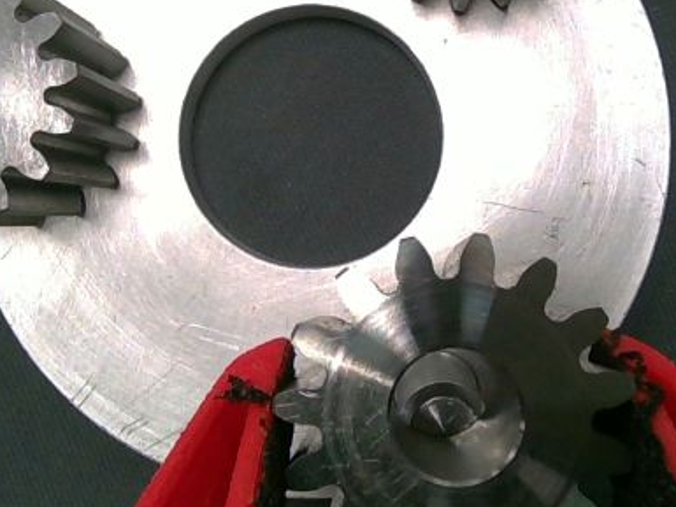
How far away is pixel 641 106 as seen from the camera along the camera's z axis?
0.418 ft

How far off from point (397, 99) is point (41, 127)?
0.219ft

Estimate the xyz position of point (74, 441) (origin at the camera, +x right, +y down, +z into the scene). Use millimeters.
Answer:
(-53, 38, 146)

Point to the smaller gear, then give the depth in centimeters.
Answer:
[538,355], 7.9 centimeters

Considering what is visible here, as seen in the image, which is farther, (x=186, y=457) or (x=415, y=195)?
(x=415, y=195)

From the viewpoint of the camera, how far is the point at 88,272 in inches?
5.43

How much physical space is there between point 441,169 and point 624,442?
6.5 cm

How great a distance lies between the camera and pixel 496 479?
7.8cm

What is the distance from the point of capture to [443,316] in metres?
0.080

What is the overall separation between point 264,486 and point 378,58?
0.297ft

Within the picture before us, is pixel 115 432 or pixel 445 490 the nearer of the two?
pixel 445 490

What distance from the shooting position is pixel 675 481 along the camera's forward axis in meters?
0.071

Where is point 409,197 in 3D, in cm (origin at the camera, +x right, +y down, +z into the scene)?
(1.5, -1.2, 13.7)

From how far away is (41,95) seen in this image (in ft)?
0.358

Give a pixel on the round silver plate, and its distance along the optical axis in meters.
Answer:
(589, 172), 0.128 meters

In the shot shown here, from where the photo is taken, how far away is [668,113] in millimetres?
133

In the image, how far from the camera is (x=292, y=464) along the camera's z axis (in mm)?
86
